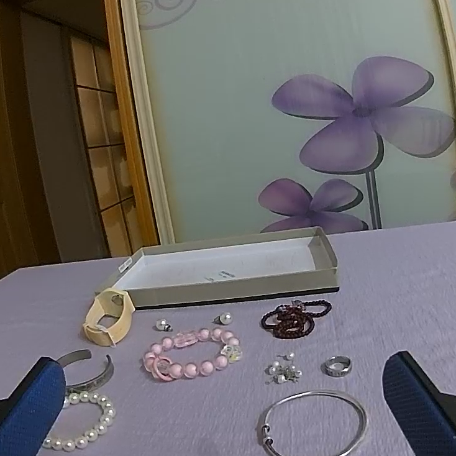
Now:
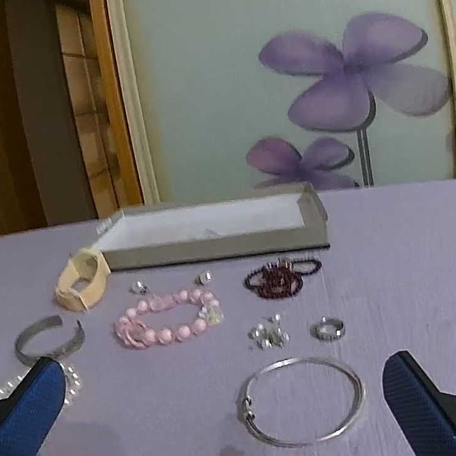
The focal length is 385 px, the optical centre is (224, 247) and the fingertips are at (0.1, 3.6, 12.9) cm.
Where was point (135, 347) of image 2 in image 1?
[163, 380]
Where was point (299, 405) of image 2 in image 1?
[311, 431]
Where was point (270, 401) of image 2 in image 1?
[285, 428]
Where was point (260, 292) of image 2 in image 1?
[275, 332]
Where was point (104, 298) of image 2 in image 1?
[130, 334]
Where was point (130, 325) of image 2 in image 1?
[157, 360]
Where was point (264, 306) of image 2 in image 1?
[279, 345]
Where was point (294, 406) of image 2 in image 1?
[306, 432]
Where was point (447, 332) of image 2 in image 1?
[442, 367]
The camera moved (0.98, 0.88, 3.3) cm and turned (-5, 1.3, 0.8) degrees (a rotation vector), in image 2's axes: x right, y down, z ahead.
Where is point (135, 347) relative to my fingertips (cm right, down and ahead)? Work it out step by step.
In image 1: (163, 380)
Lens distortion: small
Corrected for the turn = (163, 380) rotated by (5, -1.3, -0.8) degrees = (157, 345)
Parallax in x = 157 − 135 = 22 px
Pixels from centre = 157 − 224 = -67 px
Depth = (focal length × move right − pixels from centre × move ahead) ÷ parallax = (385 × 0.98 − (-67) × 3.3) ÷ 22 = (377.3 − (-221.1)) ÷ 22 = 598.4 ÷ 22 = 27.2 cm
Right of the camera ≈ -6.6 cm
Down from the camera ≈ 7.4 cm
From the fingertips = (right, down, depth) − fingertips = (-6.6, 7.4, 27.2) − (0.1, 3.6, 12.9) = (-6.7, 3.8, 14.3) cm
Between the fingers? no
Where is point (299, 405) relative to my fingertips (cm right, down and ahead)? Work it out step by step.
In image 1: (311, 431)
Lens distortion: too large to triangulate
Depth by eye ≈ 20.0 cm
Right of the camera ≈ 4.2 cm
Down from the camera ≈ 8.9 cm
From the fingertips = (right, down, depth) − fingertips = (4.2, 8.9, 20.0) − (0.1, 3.6, 12.9) = (4.1, 5.3, 7.1) cm
Between the fingers? no
